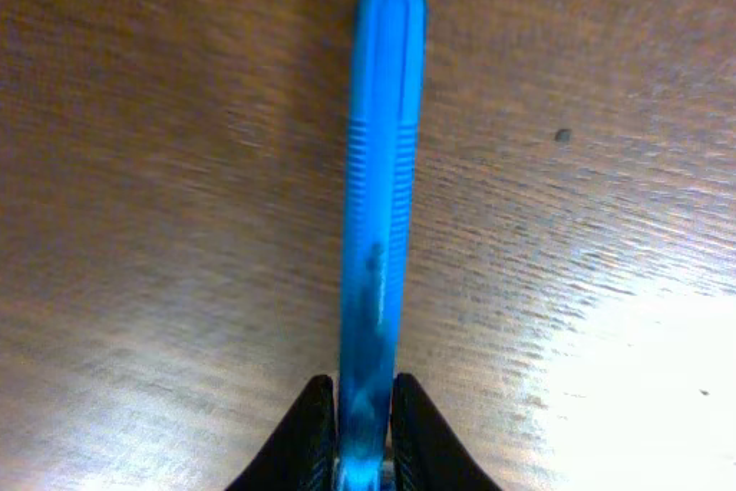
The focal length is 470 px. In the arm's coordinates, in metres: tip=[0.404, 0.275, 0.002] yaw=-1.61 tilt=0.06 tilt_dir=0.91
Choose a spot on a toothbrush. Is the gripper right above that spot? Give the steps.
Toothbrush: pixel (386, 89)
Going straight down, the gripper lands at: (361, 398)
Gap right in the picture ≈ 0.004 m
Gap up in the picture ≈ 0.061 m
Picture right, in the arm's axes = (cos(yaw), sin(yaw)) = (cos(-1.61), sin(-1.61)) = (-0.039, -0.999)
Picture up, in the arm's axes = (-sin(yaw), cos(yaw)) = (0.999, -0.039)
Move = gap right × picture right + gap up × picture up = 0.004 × (-0.039, -0.999) + 0.061 × (0.999, -0.039) = (0.061, -0.006) m
Goal = tip + move = (0.404, 0.275) + (0.061, -0.006) = (0.465, 0.269) m
Distance to move = √(0.061² + (-0.006)²) = 0.061 m
Lined up (within 0.02 m)? 0.061 ≥ 0.02, so no
